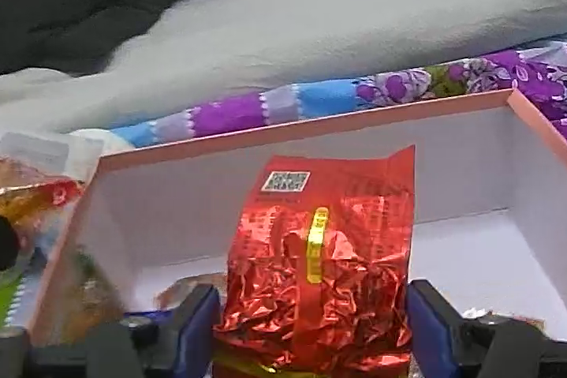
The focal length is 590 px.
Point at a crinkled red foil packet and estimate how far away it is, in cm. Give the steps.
Location: (315, 328)
Endpoints: (227, 273), (407, 278)
Size in pixels = √((407 − 227)² + (278 − 273)²) = 180 px
Actual size ≈ 4.4 cm
Depth = focal length × actual size ÷ size in pixels = 590 × 4.4 ÷ 180 = 14.4 cm
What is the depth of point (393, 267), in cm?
14.0
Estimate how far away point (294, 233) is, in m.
0.146
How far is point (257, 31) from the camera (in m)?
0.740
